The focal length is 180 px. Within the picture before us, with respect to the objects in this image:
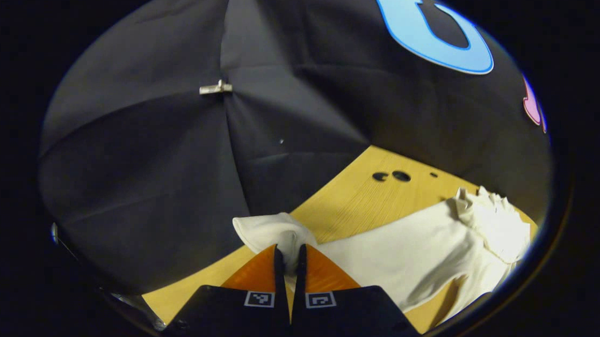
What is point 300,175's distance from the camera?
23.83 inches

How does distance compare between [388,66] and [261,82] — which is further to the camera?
[261,82]

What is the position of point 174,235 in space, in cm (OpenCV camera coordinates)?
(-43.5, 26.6, 43.8)

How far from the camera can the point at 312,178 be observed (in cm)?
61.0

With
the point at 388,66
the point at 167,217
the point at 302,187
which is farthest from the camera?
the point at 302,187

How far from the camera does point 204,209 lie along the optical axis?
497 millimetres

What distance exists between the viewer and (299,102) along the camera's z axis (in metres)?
0.491

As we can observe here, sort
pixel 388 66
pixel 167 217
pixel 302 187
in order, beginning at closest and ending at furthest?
pixel 388 66
pixel 167 217
pixel 302 187

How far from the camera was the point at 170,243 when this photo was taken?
0.427 m

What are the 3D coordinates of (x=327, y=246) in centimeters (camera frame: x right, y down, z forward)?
(4.2, 12.9, 22.5)

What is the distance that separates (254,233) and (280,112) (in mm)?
441

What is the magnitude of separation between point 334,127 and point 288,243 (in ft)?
1.494

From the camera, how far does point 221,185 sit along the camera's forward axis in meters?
0.515

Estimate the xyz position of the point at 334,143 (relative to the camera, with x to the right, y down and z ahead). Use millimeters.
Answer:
(112, -94, 544)

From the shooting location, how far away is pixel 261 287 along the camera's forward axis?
0.069 meters

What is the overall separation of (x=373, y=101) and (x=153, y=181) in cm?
66.7

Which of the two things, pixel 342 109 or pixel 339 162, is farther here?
pixel 339 162

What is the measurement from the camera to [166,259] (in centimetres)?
41.9

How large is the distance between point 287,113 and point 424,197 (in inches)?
18.23

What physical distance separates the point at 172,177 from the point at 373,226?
20.83 inches

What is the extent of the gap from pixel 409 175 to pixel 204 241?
0.722 metres

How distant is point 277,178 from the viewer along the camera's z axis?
59.3 cm

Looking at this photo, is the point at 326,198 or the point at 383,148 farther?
the point at 383,148
